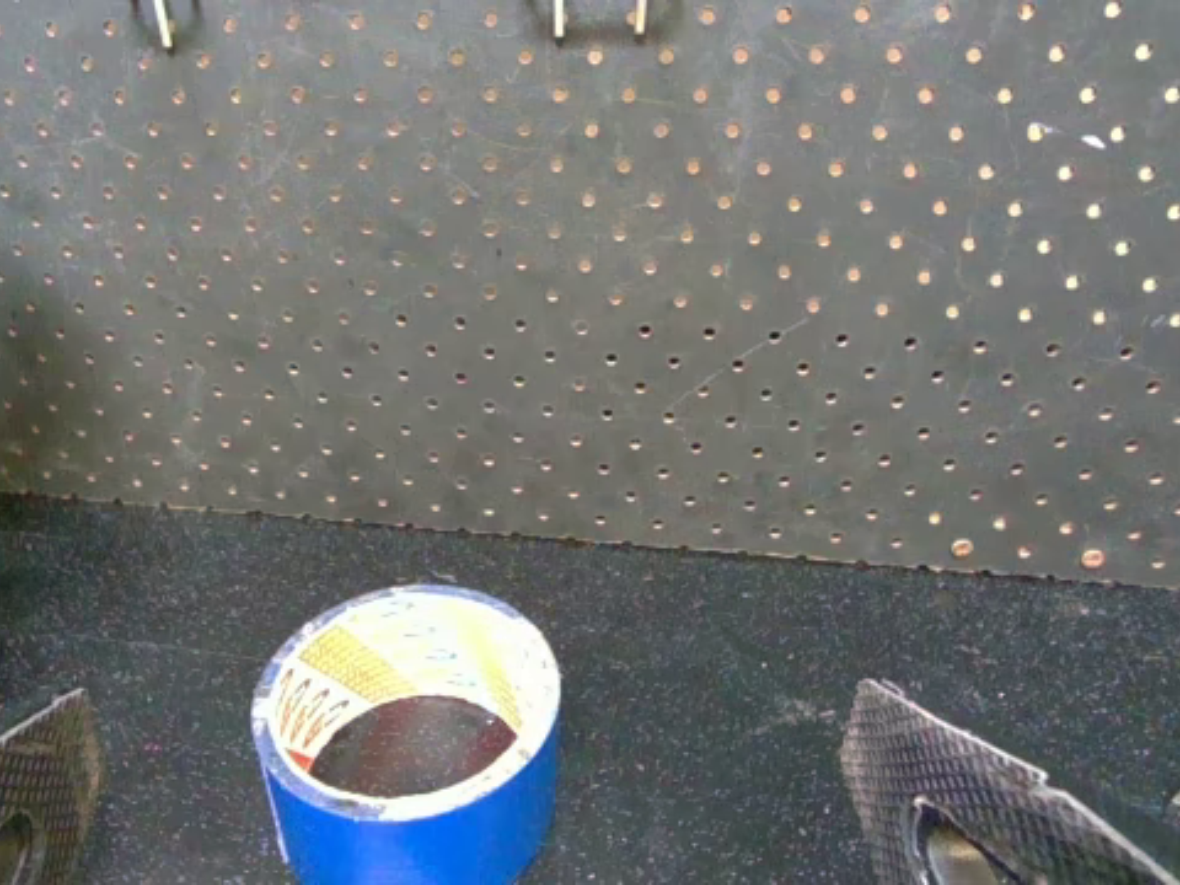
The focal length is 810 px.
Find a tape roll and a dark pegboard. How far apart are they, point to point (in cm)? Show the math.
Tape roll: at (409, 687), depth ≈ 28.5 cm
Dark pegboard: at (775, 281), depth ≈ 31.2 cm
Offset across the image ≈ 20.5 cm
Depth offset = 31.2 - 28.5 = 2.7 cm
Straight-line distance = sqrt(offset across the image^2 + depth offset^2) = sqrt(20.5^2 + 2.7^2) = 20.7 cm
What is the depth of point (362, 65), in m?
0.306
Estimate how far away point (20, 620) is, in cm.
34.0
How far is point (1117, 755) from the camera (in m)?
0.268
